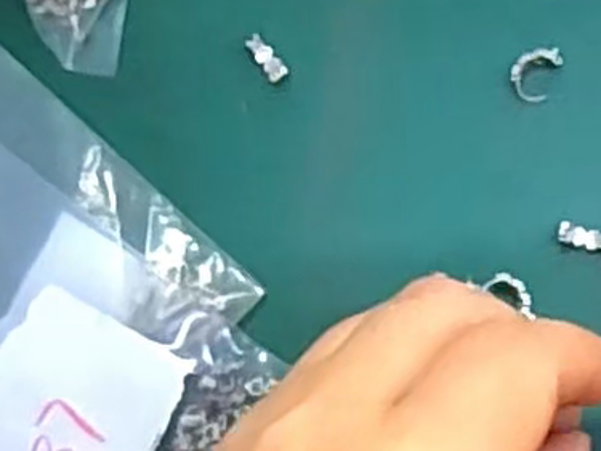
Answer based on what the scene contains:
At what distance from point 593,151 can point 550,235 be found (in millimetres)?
23

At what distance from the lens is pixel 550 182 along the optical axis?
0.25 metres

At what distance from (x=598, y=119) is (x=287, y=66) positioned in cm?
7.9

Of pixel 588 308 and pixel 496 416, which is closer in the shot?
pixel 496 416

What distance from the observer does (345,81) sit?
26.4 cm

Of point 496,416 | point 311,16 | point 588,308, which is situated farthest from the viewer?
point 311,16

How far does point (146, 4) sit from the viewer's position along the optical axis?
0.914 feet

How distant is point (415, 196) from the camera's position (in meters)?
0.26

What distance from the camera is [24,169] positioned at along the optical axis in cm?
27.1

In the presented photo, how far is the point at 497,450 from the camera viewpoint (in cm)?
17.5

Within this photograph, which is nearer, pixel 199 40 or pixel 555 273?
pixel 555 273

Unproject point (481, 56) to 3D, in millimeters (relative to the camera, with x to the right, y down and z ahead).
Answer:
(45, -42, 258)

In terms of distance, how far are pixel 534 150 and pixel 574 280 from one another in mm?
33

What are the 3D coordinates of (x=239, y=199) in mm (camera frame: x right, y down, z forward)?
(-15, -6, 265)

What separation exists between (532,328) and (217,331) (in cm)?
9.3

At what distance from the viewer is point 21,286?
0.27 meters

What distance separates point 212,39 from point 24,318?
0.09 m

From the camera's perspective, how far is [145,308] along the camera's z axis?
0.858 ft

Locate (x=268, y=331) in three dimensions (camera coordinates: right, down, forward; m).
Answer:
(-0.008, 0.026, 0.257)

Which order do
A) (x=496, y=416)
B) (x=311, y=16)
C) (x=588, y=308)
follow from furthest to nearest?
(x=311, y=16) > (x=588, y=308) > (x=496, y=416)

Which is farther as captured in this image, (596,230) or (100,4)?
(100,4)

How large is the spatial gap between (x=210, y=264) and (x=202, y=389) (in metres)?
0.03

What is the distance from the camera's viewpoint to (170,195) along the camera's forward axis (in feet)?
0.88
